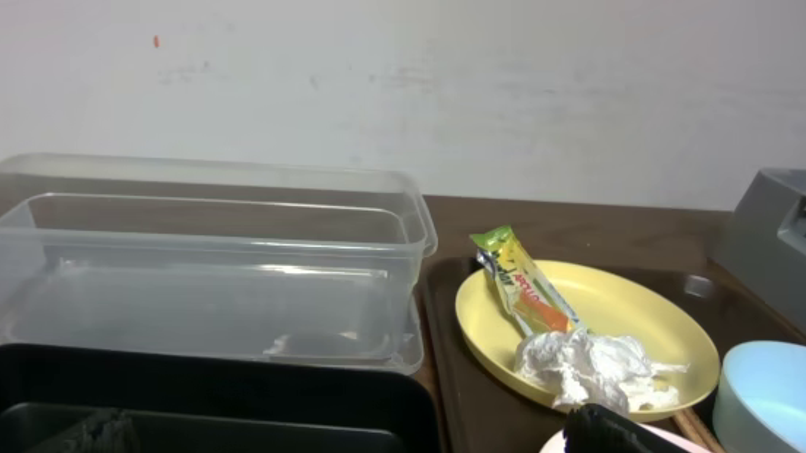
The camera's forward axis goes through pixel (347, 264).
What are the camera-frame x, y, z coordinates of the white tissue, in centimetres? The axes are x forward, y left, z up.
(28.1, -14.8, -6.1)
